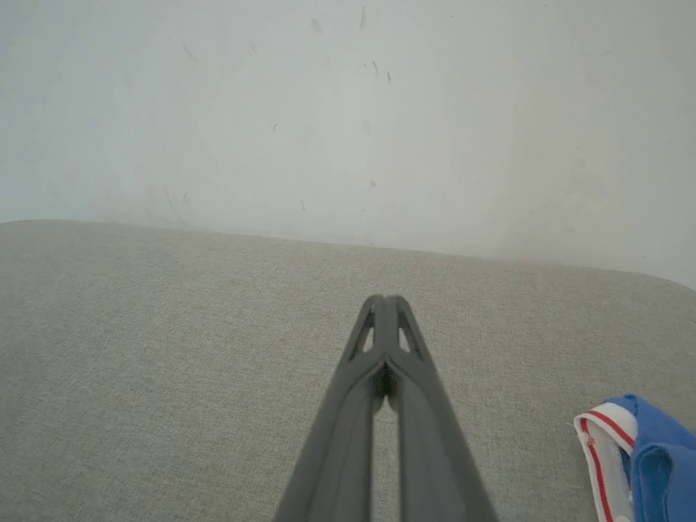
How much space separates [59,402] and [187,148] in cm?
49.6

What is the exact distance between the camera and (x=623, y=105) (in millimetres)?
415

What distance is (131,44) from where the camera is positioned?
23.01 inches

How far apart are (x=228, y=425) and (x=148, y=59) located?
0.60 m

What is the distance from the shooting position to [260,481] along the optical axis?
212mm

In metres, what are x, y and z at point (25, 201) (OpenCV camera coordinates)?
(-0.732, -0.135, 0.866)

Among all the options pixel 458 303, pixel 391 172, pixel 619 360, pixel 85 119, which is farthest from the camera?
pixel 85 119

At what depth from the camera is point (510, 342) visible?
0.30 meters

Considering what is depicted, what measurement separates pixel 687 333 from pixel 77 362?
0.54 metres

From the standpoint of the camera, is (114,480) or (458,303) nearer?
(114,480)

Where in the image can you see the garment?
(694, 479)

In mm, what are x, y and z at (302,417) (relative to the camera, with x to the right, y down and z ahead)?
(-30, 106, 244)

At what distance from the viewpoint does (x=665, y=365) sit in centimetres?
27.0

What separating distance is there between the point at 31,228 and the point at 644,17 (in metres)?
0.86

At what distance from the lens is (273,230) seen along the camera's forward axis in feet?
2.28

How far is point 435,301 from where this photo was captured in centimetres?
35.4

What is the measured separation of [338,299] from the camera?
0.36 m

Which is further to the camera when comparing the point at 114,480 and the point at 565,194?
the point at 565,194
